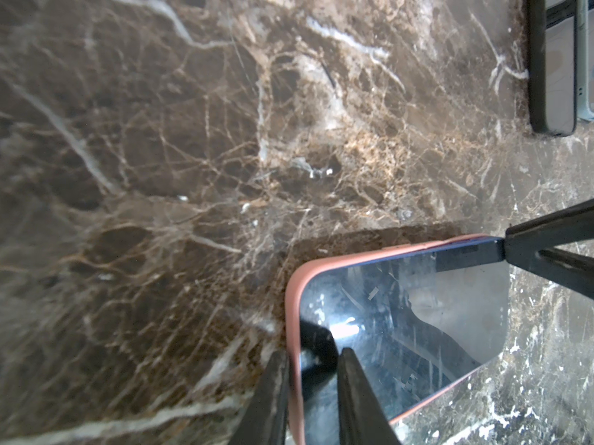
Query: What's the distance to the pink phone case at (292, 308) from the camera position (millimeters)? A rough figure will do. Don't use digits.
Result: Ninety millimetres
Query: Tell me the distance from the camera to pixel (49, 396). (Unit: millimeters) A rough figure will do. Don't use digits.
Result: Seventy-one millimetres
Query: Depth of pixel (76, 218) from the viewer (millimeters)? A rough figure will do. Don't use digits.
Result: Seventy-three millimetres
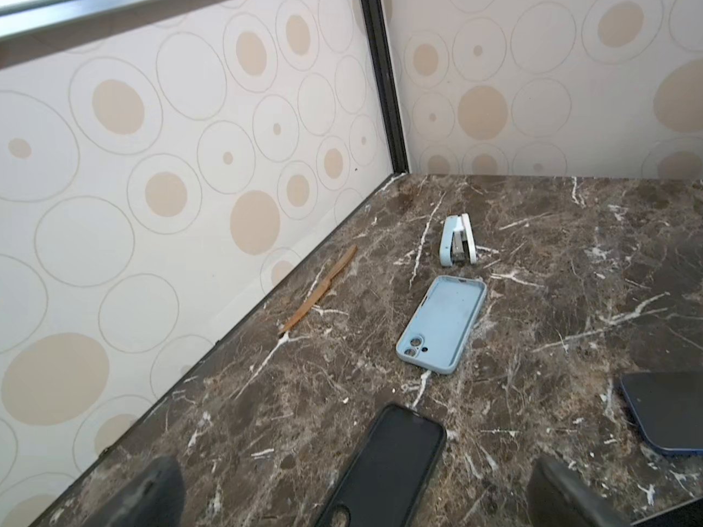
Query: What's the distance to pixel (439, 358) from the camera position (millimeters)? A rough figure will do. Don't use digits.
Result: Four hundred thirty millimetres
Query: Tell me the distance from the camera to the black phone case at (381, 493). (Unit: millimeters) A rough figure will do. Don't use digits.
Result: Three hundred thirty-four millimetres
Query: Depth of pixel (388, 151) from the viewer (millimeters)? A rough figure will do. Don't use digits.
Result: Nine hundred four millimetres
